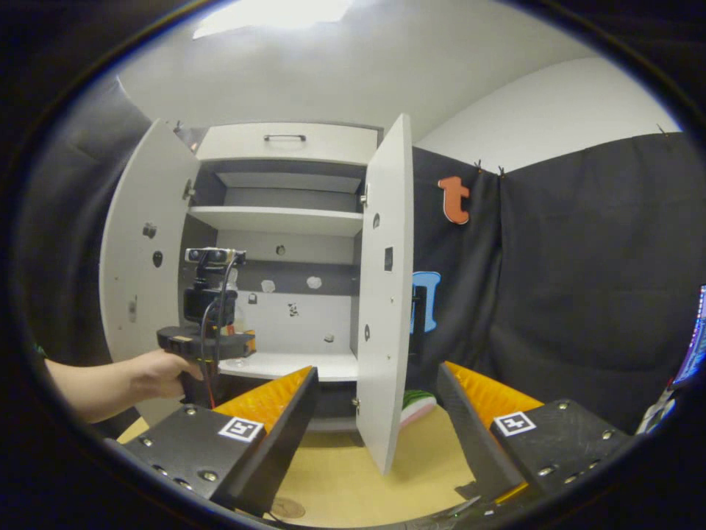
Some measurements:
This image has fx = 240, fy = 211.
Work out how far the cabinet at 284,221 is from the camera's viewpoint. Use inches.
24.3in
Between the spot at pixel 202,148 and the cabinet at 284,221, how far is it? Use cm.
35.5cm
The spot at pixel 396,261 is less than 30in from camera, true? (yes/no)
Yes
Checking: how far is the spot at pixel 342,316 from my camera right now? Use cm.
80.6cm
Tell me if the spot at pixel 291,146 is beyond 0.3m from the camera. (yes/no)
Yes
